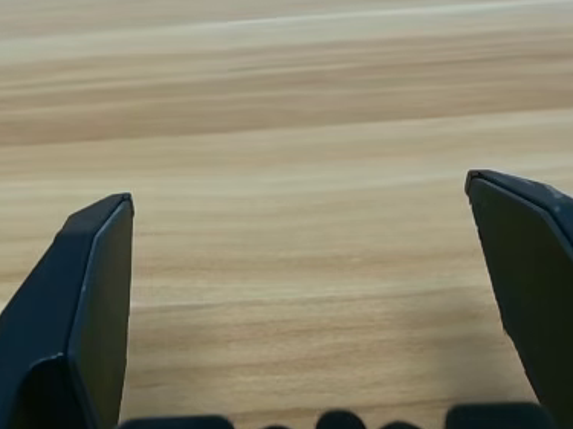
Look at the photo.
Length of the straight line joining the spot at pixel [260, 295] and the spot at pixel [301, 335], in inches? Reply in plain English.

From the spot at pixel [260, 295] to the spot at pixel [301, 335] it is 0.7 in.

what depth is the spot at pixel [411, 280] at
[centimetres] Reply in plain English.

Seen from the camera, the spot at pixel [411, 280] lies at a depth of 17.4 cm.

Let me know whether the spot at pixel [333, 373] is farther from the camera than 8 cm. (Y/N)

Y

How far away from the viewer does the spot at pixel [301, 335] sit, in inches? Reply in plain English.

The camera sees the spot at pixel [301, 335] at a depth of 6.4 in.

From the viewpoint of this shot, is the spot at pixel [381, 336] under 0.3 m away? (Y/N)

Y

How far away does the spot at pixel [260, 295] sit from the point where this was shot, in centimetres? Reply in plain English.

From the viewpoint of this photo, the spot at pixel [260, 295] is 17.1 cm away.

